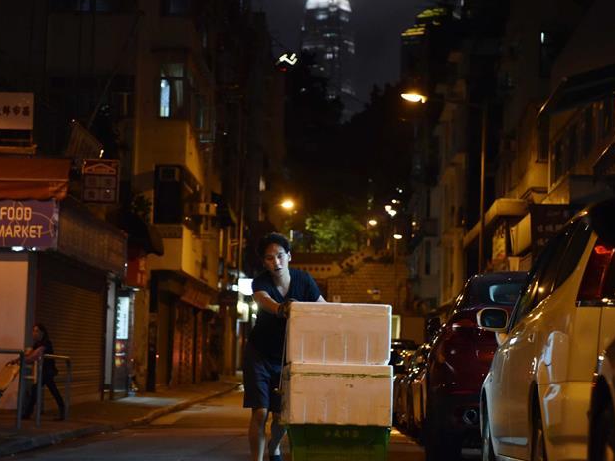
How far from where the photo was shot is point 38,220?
23.4 metres

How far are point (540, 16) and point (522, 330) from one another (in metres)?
32.8

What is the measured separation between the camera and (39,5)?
118 feet

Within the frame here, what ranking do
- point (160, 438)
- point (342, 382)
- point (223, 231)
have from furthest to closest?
point (223, 231) > point (160, 438) > point (342, 382)

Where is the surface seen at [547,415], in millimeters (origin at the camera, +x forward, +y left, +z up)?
(7433, -1359, -1047)

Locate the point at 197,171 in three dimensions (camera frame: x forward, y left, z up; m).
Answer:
(41.39, 3.47, 1.86)

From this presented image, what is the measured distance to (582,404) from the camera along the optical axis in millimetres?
7021

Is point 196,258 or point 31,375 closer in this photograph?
point 31,375

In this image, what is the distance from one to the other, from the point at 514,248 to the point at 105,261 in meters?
12.2

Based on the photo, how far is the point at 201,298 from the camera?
46655 mm

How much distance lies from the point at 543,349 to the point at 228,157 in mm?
47731

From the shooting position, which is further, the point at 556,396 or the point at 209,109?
the point at 209,109

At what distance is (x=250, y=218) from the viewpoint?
6800 cm

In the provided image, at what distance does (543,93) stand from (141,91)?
11.9 m

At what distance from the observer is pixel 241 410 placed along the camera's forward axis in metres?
28.1

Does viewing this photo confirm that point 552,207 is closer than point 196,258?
Yes

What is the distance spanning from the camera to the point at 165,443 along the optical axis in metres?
16.9

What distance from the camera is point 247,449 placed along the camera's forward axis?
50.6 ft

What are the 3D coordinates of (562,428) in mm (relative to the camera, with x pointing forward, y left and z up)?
(7140, -1387, -1076)

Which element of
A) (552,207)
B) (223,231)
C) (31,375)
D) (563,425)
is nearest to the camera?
(563,425)

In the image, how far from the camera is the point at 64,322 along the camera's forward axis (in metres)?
27.0

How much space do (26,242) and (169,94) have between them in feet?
47.2

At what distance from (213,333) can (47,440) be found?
36.6 metres
